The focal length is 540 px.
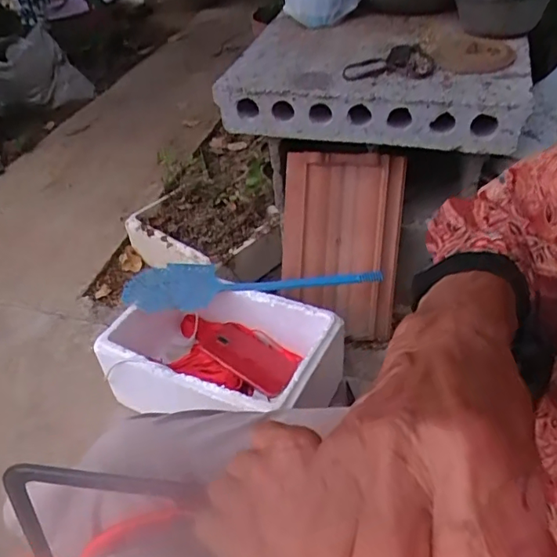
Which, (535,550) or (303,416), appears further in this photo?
(303,416)

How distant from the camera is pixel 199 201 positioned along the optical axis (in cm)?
127.8

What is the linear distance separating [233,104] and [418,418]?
2.609ft

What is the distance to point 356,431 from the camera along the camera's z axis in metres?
0.195

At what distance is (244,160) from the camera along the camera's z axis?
158.1 centimetres

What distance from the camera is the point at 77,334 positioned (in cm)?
110.1

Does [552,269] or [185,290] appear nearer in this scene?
[552,269]

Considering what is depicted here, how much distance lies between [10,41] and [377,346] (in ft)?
5.918

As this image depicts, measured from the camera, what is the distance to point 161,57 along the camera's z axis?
2.193 meters

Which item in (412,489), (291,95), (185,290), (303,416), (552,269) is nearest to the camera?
(412,489)

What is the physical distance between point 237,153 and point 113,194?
377 millimetres

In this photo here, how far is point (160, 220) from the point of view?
124.3 centimetres

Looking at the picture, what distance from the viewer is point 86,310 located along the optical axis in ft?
3.872

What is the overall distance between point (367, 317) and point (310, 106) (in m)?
0.400

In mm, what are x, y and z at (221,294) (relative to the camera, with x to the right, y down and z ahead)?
(-100, 29, 939)

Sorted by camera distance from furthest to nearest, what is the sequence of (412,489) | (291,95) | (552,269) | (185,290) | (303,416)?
(185,290) > (291,95) > (303,416) > (552,269) > (412,489)

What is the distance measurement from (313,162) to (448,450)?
2.655ft

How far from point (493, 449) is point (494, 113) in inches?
28.31

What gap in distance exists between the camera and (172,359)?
0.983m

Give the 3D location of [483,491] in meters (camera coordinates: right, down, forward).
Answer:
(0.061, 0.063, 0.160)

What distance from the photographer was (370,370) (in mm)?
965

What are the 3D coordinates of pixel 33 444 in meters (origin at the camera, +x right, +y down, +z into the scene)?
(-0.416, 0.282, 0.909)

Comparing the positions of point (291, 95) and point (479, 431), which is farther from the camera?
point (291, 95)
